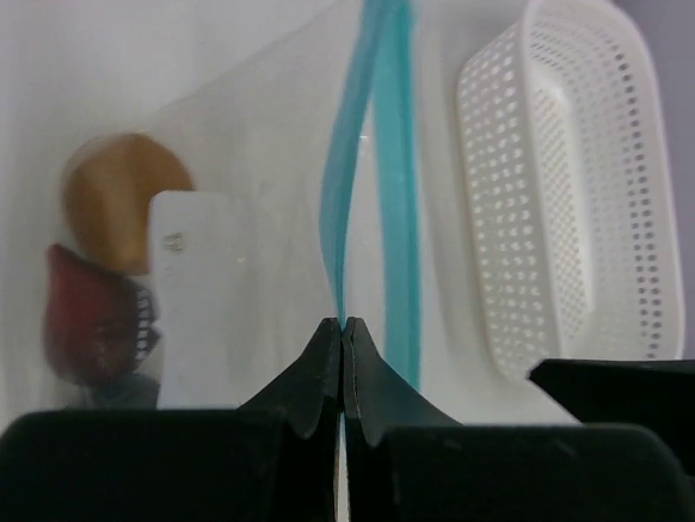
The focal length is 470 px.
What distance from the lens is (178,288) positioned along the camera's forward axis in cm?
24.4

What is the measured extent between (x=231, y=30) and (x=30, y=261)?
0.587ft

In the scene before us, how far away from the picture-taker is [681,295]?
472mm

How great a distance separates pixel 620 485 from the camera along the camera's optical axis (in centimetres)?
3.1

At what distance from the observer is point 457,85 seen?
0.404 meters

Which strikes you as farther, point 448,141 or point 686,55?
point 686,55

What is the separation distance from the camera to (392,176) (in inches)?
14.31

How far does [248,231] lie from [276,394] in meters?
0.211

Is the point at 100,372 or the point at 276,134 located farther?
the point at 276,134

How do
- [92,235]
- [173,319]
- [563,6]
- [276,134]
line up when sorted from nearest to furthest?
[92,235], [173,319], [276,134], [563,6]

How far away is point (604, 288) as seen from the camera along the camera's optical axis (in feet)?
1.700

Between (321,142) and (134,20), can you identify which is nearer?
(134,20)

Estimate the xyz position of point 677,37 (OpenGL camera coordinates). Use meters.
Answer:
(0.425, 0.288, -0.609)

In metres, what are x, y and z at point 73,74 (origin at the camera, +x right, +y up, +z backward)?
(-0.140, 0.095, -0.235)

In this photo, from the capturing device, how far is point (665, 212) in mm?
472

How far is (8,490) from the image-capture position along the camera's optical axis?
30mm

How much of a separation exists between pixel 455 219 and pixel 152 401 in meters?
0.277

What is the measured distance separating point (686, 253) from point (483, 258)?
0.395 meters

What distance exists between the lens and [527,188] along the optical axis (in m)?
0.343

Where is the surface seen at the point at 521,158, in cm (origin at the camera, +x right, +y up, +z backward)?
(12.7, 7.5, -34.5)

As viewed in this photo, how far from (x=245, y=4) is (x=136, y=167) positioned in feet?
0.491

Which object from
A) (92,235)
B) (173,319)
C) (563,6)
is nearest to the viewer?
(92,235)

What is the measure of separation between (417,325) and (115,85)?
0.850 feet
